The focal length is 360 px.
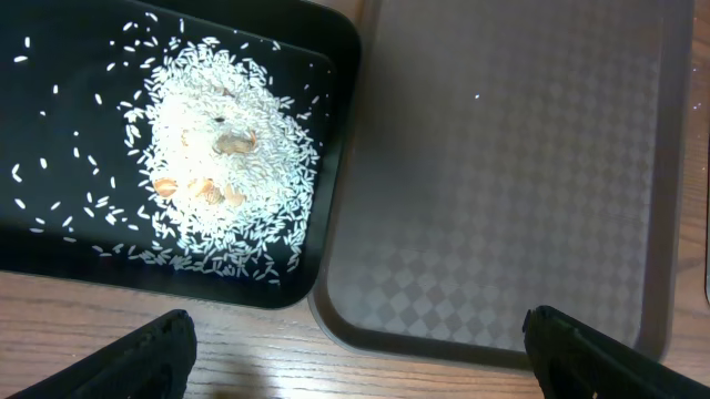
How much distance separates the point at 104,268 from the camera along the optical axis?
0.21 m

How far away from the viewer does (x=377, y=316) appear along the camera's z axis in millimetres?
252

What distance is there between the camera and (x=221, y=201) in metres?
0.23

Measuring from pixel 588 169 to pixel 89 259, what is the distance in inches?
14.72

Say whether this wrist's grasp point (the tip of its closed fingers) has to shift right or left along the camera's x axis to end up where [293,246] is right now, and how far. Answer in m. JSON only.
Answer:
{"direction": "left", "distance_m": 0.043}

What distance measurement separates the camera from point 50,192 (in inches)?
8.43

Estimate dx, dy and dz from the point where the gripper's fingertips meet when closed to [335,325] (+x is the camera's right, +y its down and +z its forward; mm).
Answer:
(-14, 50, 145)

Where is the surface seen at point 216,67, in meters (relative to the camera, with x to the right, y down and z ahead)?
(-0.095, -0.090, 0.242)

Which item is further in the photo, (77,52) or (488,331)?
(488,331)

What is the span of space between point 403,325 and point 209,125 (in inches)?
7.38

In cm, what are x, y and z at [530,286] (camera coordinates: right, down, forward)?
(13.5, 6.8, 28.1)

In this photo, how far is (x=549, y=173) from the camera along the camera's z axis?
29.4cm

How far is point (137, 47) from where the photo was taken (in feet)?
0.76

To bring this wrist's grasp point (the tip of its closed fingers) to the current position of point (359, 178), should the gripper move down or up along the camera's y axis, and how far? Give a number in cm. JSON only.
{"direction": "up", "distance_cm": 4.9}

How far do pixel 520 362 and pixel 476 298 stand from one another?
5.9 cm

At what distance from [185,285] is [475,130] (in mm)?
231

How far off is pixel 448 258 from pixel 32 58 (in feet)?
0.99

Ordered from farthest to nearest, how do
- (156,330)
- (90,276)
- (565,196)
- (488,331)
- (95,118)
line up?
(565,196)
(488,331)
(95,118)
(90,276)
(156,330)

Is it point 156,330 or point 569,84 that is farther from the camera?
point 569,84

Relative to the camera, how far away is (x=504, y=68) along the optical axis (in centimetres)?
29.4

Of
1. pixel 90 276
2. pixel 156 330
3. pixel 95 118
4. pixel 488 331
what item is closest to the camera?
pixel 156 330

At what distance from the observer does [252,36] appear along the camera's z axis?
24.9 centimetres

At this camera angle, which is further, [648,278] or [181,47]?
[648,278]

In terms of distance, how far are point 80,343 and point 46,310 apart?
0.03 metres

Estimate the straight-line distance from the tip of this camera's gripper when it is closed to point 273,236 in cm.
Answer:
15.7

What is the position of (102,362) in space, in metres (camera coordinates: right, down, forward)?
(-0.046, 0.029, 0.064)

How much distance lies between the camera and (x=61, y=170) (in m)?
0.22
